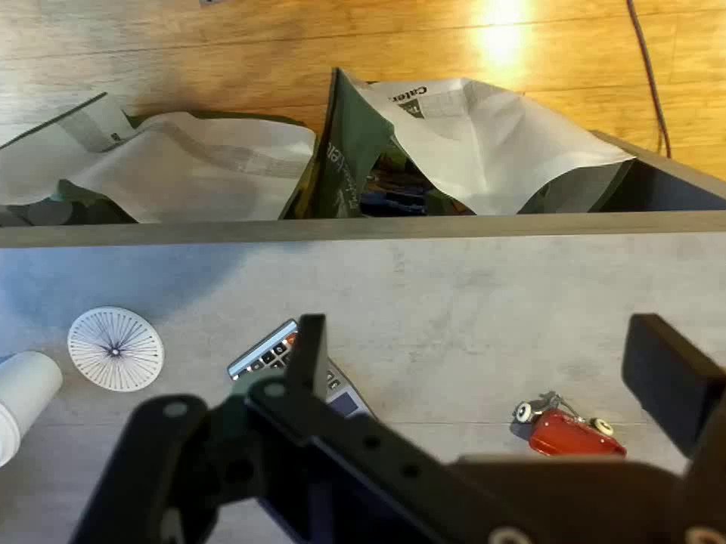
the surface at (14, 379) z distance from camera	21.7 inches
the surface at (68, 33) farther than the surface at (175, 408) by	43.8 inches
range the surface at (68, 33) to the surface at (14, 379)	37.9 inches
